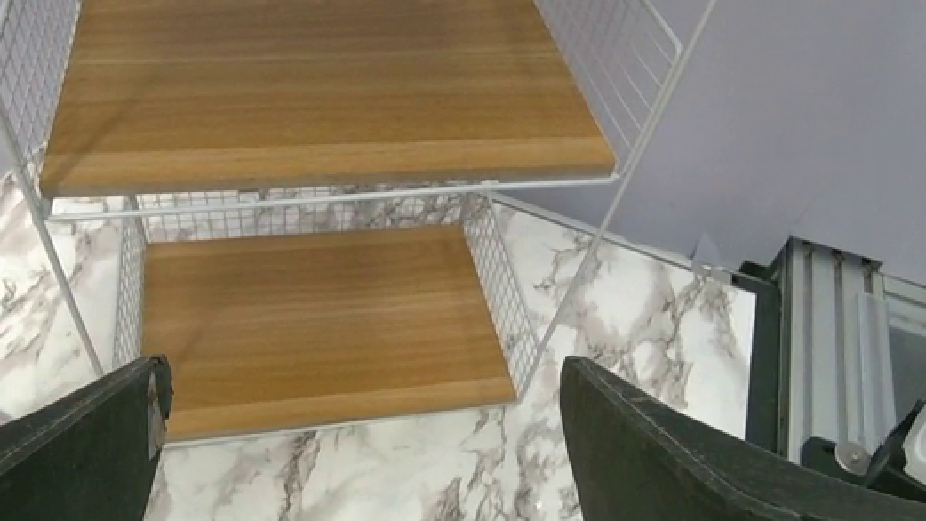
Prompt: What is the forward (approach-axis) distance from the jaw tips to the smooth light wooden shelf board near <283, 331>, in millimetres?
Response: 257 mm

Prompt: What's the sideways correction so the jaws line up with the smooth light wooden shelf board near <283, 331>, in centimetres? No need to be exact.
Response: 8 cm left

